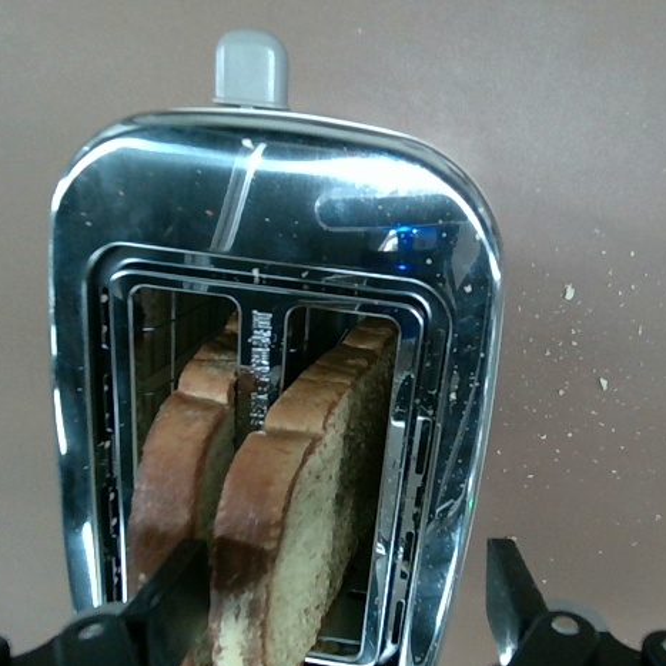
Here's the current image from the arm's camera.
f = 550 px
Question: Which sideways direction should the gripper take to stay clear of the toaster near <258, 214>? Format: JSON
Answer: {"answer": "right"}

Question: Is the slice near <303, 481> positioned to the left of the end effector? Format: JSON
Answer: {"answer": true}

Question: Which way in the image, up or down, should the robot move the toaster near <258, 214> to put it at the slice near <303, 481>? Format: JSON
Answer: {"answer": "down"}

